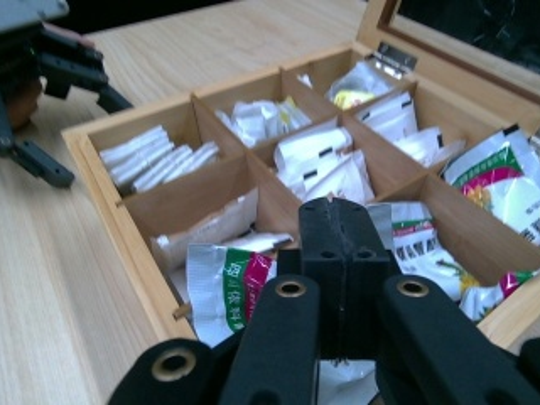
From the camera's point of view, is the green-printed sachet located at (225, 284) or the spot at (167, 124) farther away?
The spot at (167, 124)
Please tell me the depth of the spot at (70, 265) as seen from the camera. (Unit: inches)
9.8 in
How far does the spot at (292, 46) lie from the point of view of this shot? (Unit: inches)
18.2 in
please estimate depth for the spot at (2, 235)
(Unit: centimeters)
27.0 cm
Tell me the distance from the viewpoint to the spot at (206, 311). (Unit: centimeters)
12.6 cm
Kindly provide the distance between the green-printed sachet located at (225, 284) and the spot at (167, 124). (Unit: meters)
0.152 m
